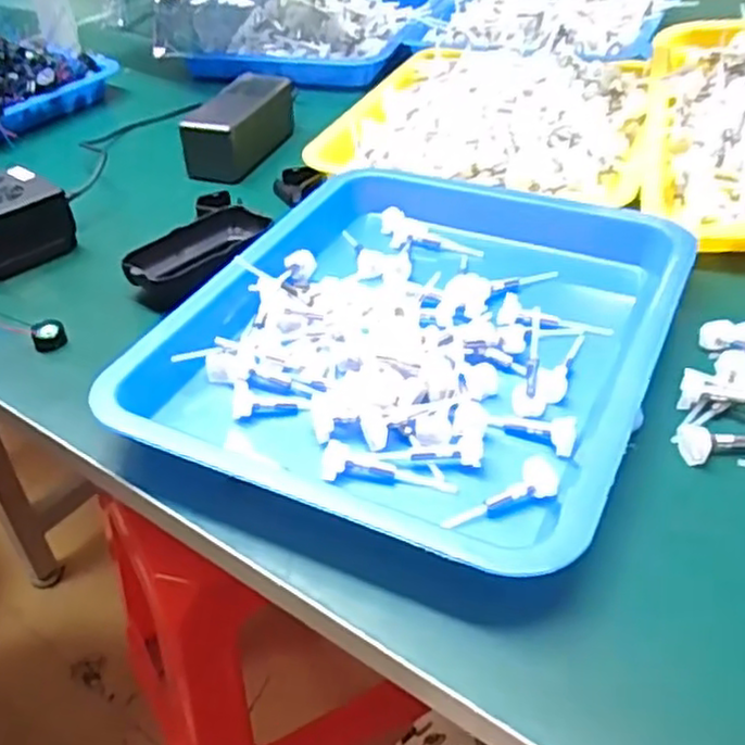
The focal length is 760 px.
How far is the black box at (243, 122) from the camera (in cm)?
70.0
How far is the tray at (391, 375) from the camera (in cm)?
46.4
